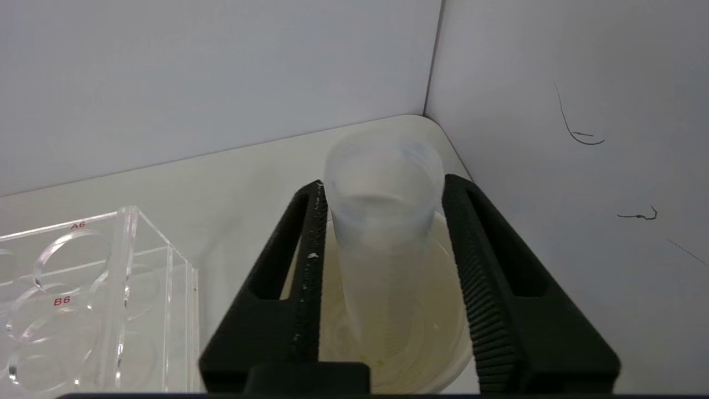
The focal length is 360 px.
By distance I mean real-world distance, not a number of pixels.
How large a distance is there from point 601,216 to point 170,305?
0.225m

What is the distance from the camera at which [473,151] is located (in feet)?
0.822

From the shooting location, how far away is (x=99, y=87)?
0.219 meters

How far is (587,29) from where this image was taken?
137mm

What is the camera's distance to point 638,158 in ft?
0.424

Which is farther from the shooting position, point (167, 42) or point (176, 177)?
point (176, 177)

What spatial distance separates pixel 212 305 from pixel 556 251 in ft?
0.647

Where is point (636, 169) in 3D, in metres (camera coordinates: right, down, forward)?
(0.103, -0.013, 0.131)

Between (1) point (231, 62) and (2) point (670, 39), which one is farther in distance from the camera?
(1) point (231, 62)

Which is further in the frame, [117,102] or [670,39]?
[117,102]

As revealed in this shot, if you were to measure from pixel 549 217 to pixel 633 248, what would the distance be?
0.159 feet

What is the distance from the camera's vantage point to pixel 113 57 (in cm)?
20.7

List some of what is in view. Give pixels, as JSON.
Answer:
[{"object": "empty test tube", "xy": [382, 222]}]

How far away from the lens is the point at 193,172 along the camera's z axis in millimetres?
276

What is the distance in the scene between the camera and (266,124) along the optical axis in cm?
27.6

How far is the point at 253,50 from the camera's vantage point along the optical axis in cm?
22.7

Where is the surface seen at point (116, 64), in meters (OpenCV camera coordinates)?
(-0.142, -0.082, 0.210)

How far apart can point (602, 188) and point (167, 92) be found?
0.820 ft
